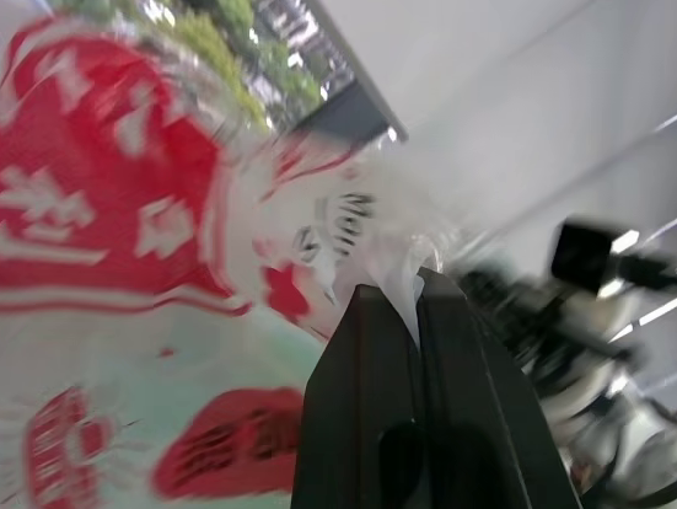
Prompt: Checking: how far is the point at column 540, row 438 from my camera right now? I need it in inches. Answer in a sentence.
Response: I'd estimate 2.4 inches.

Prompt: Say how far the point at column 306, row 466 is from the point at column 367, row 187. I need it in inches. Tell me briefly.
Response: Around 2.4 inches, point to point.

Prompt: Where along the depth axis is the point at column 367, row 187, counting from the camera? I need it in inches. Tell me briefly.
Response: Roughly 4.1 inches from the viewpoint.

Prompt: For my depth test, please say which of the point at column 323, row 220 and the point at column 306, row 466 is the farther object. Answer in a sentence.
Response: The point at column 323, row 220 is farther.

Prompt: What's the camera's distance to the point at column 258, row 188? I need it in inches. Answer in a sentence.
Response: It's 4.9 inches away.

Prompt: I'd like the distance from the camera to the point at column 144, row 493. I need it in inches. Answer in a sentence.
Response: Its depth is about 4.6 inches.

